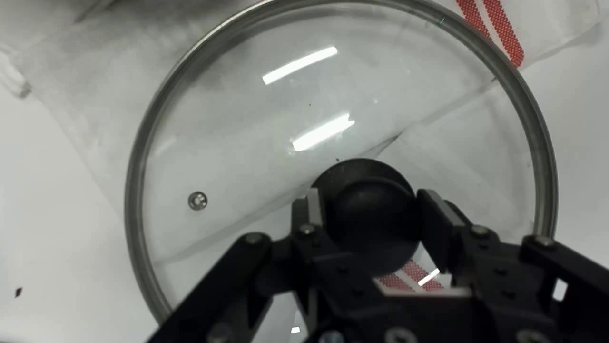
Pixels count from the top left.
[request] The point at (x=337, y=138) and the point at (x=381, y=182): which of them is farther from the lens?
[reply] point at (x=337, y=138)
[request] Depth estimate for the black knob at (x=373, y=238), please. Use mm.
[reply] 158
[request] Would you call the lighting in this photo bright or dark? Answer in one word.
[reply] Bright
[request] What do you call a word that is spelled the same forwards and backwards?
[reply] A word that reads the same in both directions is called a palindrome.
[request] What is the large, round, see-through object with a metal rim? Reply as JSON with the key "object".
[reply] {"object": "glass lid"}
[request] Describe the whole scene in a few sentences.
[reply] A round glass lid with a metal rim and a black knob lies over white cloth with red stripes on a pale surface. A black gripper reaches in from the bottom of the view, with its fingers around the knob. Bright lights are reflected in the glass.
